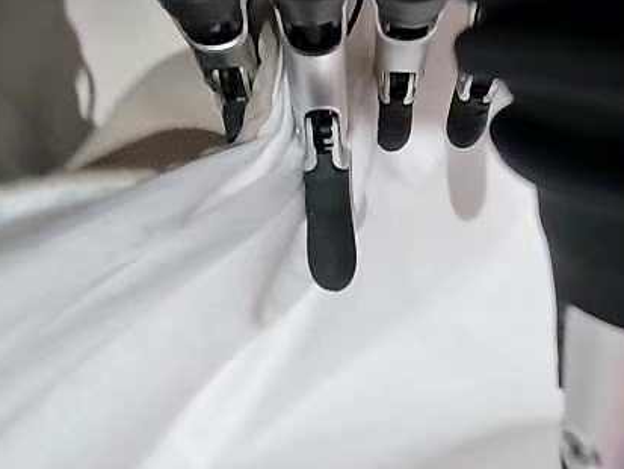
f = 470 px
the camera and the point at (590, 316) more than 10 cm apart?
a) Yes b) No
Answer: b) No
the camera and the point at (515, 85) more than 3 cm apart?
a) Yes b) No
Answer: a) Yes
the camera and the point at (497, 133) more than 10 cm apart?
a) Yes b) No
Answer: b) No
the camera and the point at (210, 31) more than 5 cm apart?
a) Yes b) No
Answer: a) Yes
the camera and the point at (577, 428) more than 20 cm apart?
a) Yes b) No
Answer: b) No
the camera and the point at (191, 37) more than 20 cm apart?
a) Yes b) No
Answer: b) No
